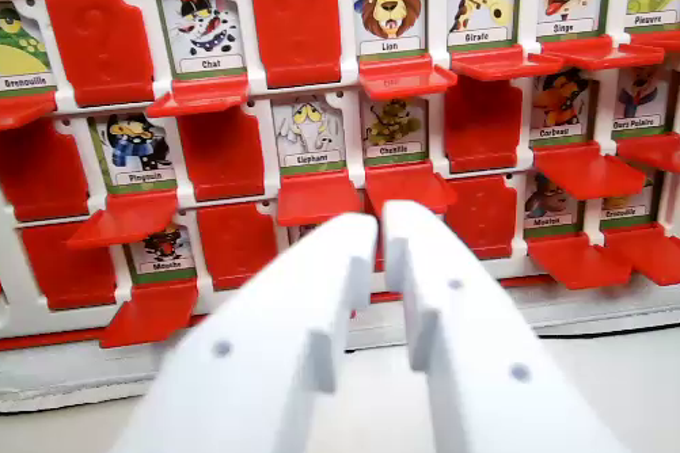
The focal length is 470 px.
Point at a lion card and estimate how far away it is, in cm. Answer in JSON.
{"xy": [391, 10], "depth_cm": 16.3}
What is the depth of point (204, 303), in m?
0.19
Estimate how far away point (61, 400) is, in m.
0.19
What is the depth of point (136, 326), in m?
0.17
